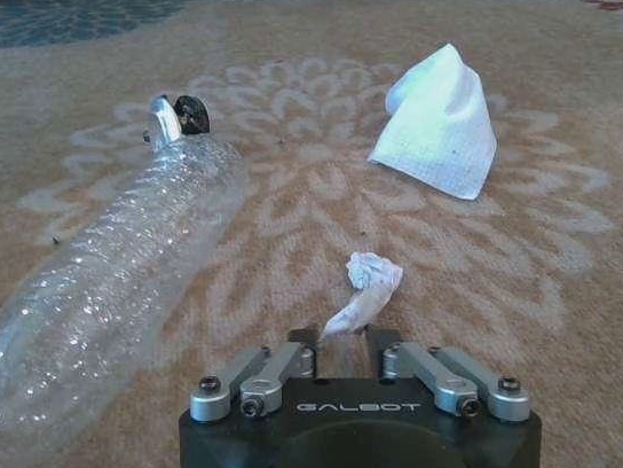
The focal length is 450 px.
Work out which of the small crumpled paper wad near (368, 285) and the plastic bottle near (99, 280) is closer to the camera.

plastic bottle

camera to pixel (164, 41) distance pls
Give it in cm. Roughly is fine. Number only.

62

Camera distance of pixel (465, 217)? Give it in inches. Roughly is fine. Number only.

12

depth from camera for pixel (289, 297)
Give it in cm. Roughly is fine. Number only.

26

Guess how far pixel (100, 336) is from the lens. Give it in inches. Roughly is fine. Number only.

8

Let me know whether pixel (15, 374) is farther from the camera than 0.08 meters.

yes

